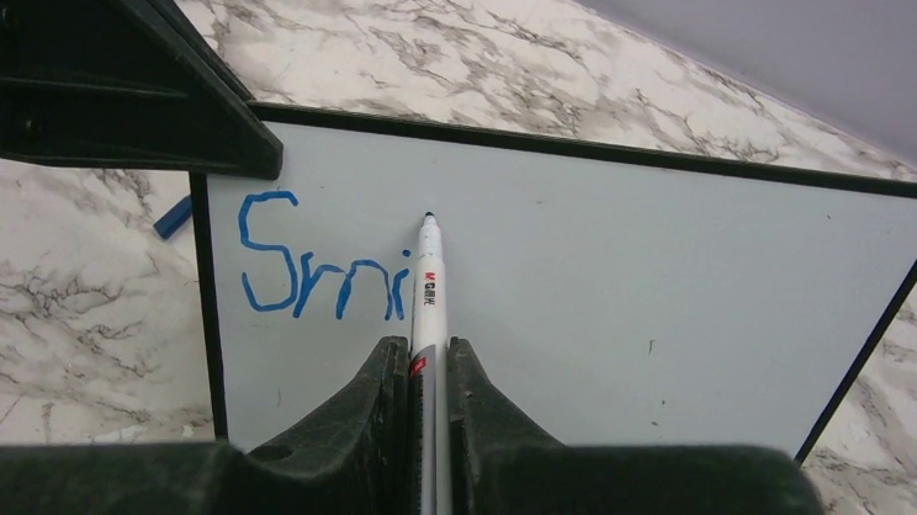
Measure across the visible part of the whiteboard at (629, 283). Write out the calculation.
Physical size ≈ 29.8 cm
Opposite edges: (201, 277), (908, 288)
Size in the image = √((908 - 201)² + (288 - 277)²) = 707 px
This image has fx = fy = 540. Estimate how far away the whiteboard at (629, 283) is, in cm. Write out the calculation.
Distance = focal length × physical size / size in the image = 540 × 29.8 / 707 = 22.8 cm
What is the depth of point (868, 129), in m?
0.544
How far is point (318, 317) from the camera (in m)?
0.218
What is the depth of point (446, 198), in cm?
19.7
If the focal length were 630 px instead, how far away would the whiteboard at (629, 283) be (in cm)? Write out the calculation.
Distance = focal length × physical size / size in the image = 630 × 29.8 / 707 = 26.6 cm
